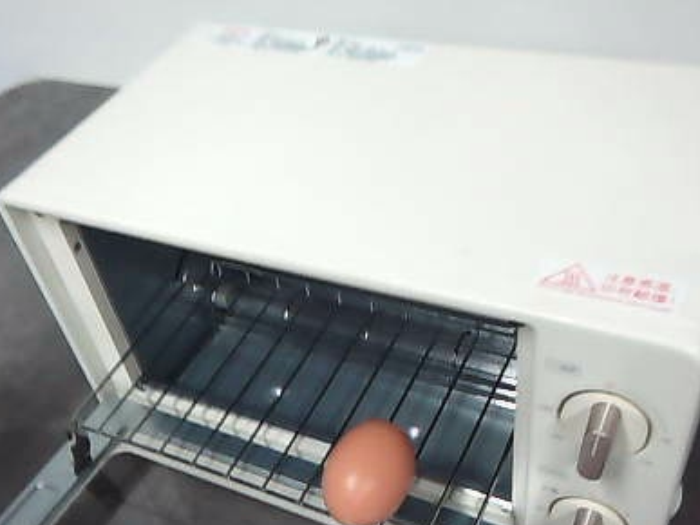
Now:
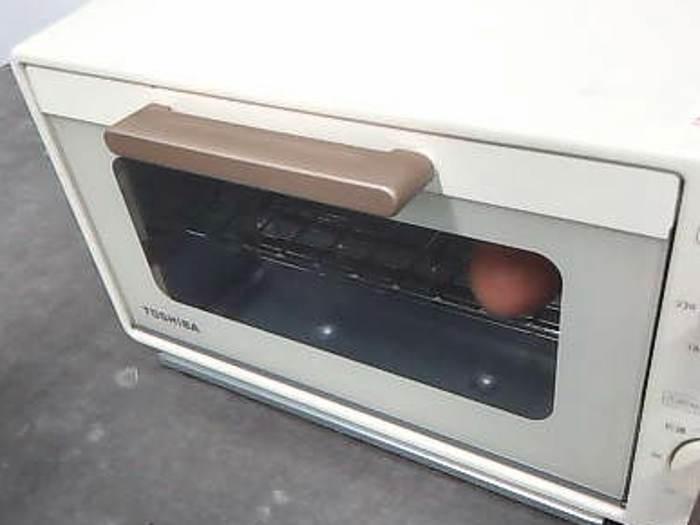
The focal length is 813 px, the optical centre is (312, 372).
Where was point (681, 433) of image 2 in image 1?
[554, 493]
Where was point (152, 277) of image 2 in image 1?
[125, 363]
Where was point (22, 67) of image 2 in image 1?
[7, 208]
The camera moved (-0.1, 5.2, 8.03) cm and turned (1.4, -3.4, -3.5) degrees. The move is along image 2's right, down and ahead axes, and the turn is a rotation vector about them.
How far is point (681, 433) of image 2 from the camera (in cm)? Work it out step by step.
Same point in image 1: (554, 493)
Lens distortion: small
Without the rotation = (554, 493) rotated by (-1.4, 3.4, 3.5) degrees = (600, 532)
Parallax in y = 532 - 433 = 99 px
Pixels from centre = 532 - 372 = 160 px
Depth = (focal length × move down - pixels from centre × move ahead) / parallax = (813 × 5.2 - 160 × 8.03) / 99 = (4227.6 - 1284.8) / 99 = 2942.8 / 99 = 29.7 cm
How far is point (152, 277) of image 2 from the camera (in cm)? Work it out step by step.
Same point in image 1: (125, 363)
Lens distortion: small
Without the rotation = (125, 363) rotated by (-1.4, 3.4, 3.5) degrees = (175, 373)
Parallax in y = 373 - 277 = 96 px
Pixels from centre = 373 - 372 = 1 px
Depth = (focal length × move down - pixels from centre × move ahead) / parallax = (813 × 5.2 - 1 × 8.03) / 96 = (4227.6 - 8.03) / 96 = 4219.57 / 96 = 44.0 cm
